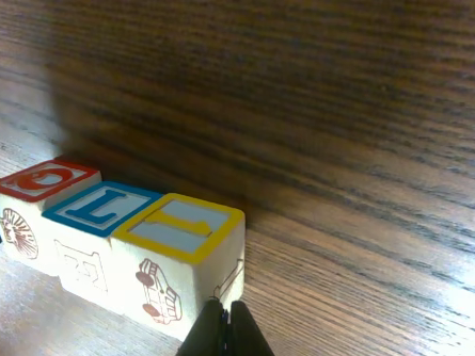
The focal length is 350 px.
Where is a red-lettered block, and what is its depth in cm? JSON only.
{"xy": [29, 191], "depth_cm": 11.6}
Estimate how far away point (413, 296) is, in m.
0.093
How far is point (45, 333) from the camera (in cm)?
23.1
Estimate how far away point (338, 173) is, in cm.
8.9
